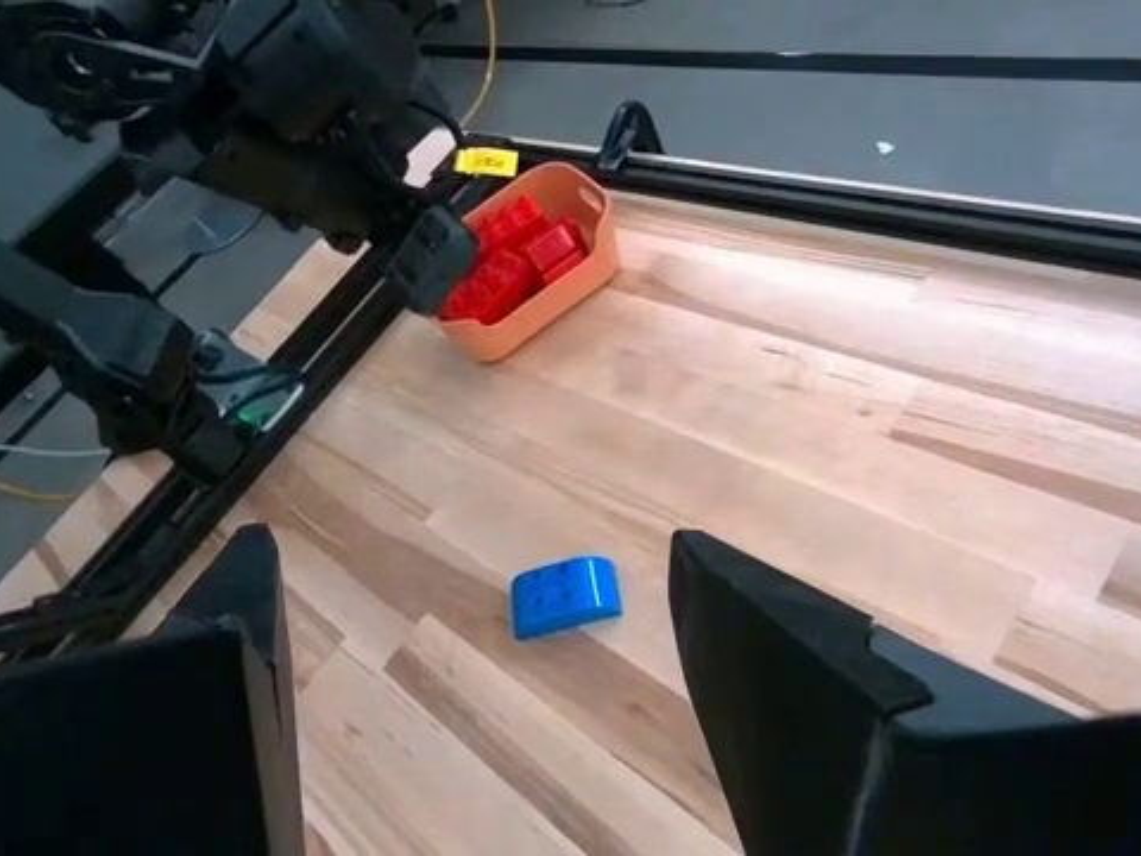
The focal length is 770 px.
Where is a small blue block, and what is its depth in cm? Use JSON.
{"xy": [566, 595], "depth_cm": 42.5}
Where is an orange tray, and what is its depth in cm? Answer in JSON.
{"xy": [557, 186], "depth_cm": 60.0}
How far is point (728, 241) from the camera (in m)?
0.555
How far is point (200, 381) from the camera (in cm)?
67.3
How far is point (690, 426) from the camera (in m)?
0.480
